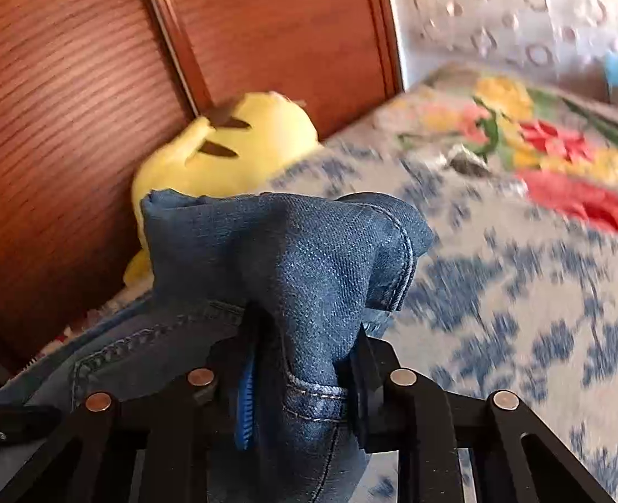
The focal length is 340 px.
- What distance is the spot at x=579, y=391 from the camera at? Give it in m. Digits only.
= 0.122
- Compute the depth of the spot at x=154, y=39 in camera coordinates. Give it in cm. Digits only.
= 51.8
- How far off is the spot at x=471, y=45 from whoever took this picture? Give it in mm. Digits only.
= 1440
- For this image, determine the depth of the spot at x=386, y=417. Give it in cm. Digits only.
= 7.5
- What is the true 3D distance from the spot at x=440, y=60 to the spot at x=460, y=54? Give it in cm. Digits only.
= 12.9
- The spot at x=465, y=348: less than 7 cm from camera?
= Nope.
